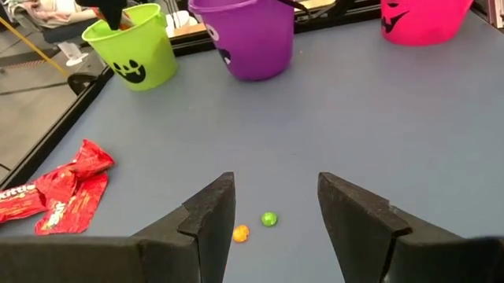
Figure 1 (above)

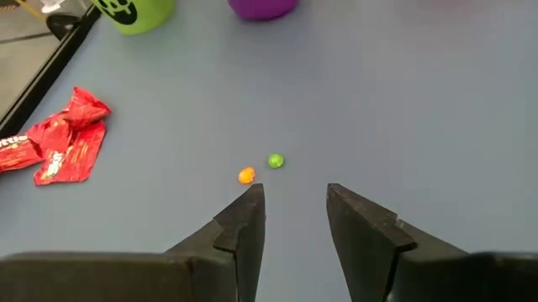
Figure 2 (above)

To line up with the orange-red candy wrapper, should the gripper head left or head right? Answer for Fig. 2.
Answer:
left
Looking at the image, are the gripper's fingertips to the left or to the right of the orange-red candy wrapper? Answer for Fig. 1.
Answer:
right
